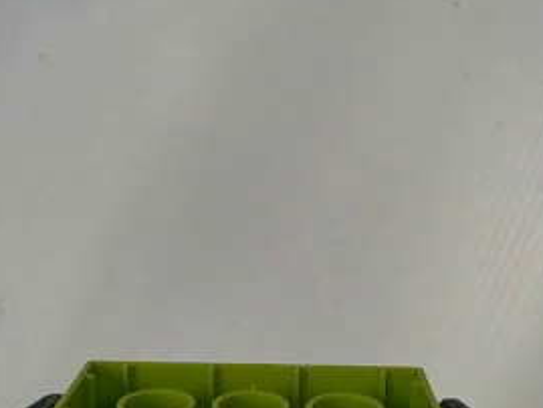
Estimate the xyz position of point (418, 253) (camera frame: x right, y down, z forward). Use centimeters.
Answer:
(6.3, 2.2, 33.7)

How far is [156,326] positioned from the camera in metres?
0.357

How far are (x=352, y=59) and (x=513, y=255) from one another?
119mm

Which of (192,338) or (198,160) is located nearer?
(192,338)

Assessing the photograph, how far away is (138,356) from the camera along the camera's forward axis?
1.161 ft

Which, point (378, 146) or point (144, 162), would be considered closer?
point (378, 146)

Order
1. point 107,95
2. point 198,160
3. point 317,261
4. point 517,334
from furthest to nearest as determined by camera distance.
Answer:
point 107,95, point 198,160, point 317,261, point 517,334

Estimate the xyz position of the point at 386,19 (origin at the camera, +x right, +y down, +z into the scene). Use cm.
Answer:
(5.3, -8.4, 38.1)

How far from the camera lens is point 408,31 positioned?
14.78 inches

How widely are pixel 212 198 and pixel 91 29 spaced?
0.398ft

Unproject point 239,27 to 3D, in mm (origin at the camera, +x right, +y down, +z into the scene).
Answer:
(-16, -84, 401)

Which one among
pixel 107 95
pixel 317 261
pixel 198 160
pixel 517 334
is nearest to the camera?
pixel 517 334

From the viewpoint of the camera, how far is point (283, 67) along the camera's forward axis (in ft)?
1.268

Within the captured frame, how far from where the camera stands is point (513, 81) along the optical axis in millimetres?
353

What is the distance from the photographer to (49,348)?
0.367 metres

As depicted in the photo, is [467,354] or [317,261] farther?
[317,261]

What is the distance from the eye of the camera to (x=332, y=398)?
5.14 inches

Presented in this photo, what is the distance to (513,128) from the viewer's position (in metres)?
0.345

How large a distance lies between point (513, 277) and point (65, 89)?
24.2cm

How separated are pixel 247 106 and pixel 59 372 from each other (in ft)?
0.503

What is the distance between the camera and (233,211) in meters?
0.367

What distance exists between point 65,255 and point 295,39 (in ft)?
0.495

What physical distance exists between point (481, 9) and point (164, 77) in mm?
153
